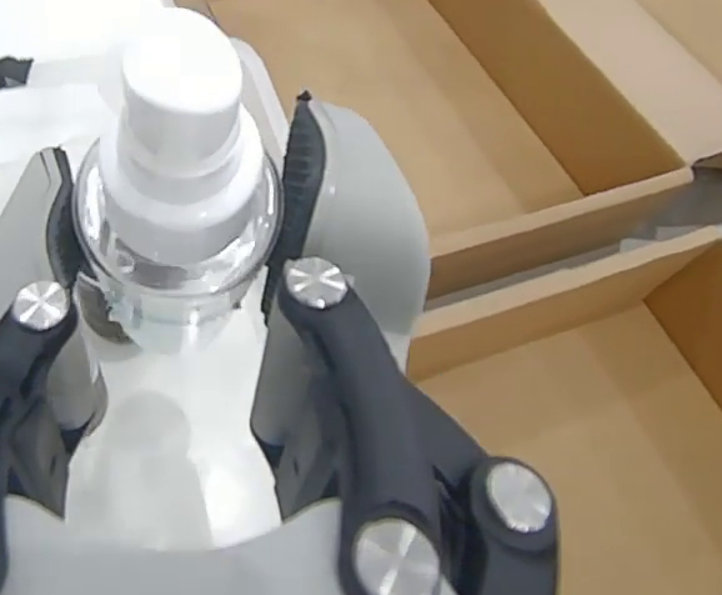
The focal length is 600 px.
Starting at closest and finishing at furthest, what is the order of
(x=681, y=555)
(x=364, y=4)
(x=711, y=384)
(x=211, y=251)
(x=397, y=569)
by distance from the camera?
(x=397, y=569) → (x=211, y=251) → (x=681, y=555) → (x=711, y=384) → (x=364, y=4)

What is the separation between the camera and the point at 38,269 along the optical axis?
9.0 centimetres

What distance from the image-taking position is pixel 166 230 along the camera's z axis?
9.4 cm

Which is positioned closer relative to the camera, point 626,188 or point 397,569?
point 397,569

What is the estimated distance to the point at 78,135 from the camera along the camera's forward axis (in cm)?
29.1

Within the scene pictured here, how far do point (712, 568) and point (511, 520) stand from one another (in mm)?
308

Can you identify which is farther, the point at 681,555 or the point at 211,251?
the point at 681,555

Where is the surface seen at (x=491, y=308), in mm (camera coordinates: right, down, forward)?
(54, 4, 290)

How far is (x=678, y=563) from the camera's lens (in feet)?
1.091

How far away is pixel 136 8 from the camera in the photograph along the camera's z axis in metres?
0.403

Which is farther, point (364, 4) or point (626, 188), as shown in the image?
point (364, 4)

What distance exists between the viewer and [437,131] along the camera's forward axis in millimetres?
411

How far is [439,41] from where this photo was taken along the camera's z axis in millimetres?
450

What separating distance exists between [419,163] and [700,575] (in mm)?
243

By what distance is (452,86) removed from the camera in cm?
43.2

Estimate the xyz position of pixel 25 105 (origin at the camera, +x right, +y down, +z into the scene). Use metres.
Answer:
(-0.164, -0.090, 0.257)

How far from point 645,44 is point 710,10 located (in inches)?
4.73

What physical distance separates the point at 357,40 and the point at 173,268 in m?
0.379

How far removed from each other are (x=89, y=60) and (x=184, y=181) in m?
0.218

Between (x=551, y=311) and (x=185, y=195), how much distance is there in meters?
0.262

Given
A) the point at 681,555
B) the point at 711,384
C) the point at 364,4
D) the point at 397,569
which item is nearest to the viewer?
the point at 397,569

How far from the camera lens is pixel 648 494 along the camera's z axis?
1.125 ft

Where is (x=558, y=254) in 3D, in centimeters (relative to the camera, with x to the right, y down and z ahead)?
(10.7, -2.5, 37.0)
